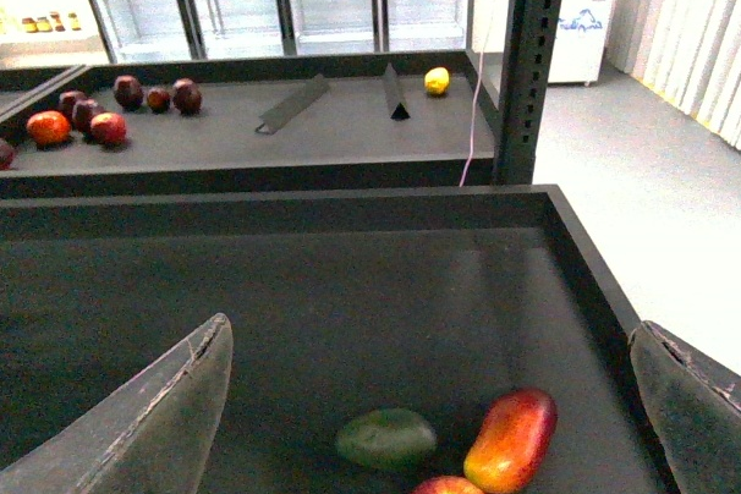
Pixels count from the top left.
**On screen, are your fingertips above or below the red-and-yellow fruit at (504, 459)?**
above

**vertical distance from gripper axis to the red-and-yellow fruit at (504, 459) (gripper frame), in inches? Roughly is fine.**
13 inches down

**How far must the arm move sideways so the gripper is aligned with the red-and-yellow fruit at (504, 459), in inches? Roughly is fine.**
4 inches to the right

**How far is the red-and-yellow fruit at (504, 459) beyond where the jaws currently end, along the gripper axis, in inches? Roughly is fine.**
about 8 inches

